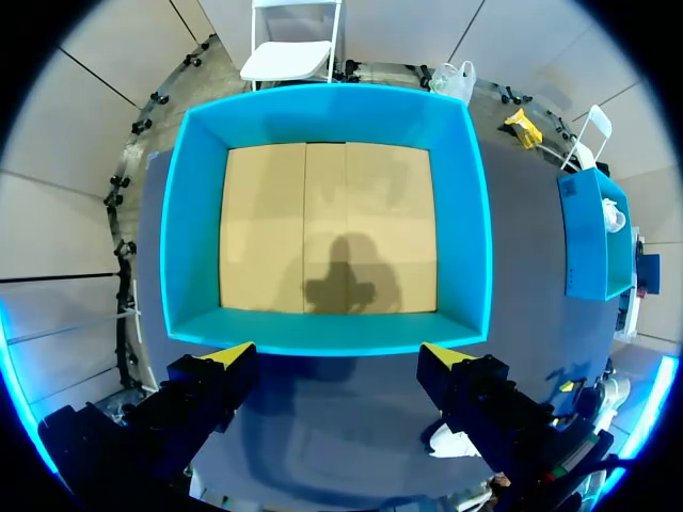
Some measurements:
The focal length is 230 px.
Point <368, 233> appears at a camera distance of 34.1 cm.
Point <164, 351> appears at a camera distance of 34.1 cm.
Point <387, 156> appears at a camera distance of 33.9 cm.
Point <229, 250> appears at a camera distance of 33.9 cm.
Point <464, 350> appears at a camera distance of 34.5 cm.
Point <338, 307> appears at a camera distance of 33.9 cm.
